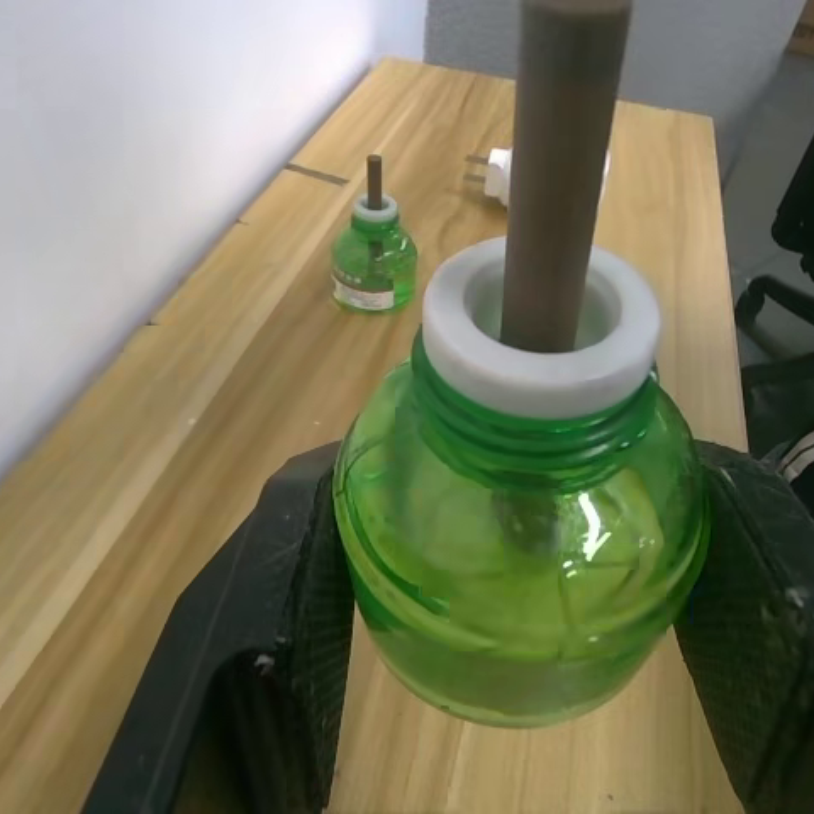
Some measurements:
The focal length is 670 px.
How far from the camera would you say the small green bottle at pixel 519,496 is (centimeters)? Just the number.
6.6
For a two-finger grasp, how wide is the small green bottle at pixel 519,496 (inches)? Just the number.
1.6
